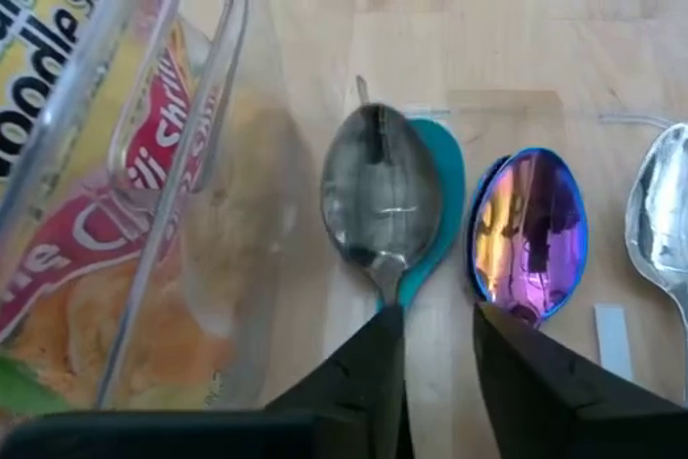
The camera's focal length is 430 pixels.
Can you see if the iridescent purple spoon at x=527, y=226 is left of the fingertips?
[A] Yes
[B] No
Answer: B
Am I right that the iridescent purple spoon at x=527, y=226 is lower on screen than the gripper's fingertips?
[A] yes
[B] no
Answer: B
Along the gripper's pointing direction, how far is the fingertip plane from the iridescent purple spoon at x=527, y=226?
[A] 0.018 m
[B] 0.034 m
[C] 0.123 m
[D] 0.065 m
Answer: B
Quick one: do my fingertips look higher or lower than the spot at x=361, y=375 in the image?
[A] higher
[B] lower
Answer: A
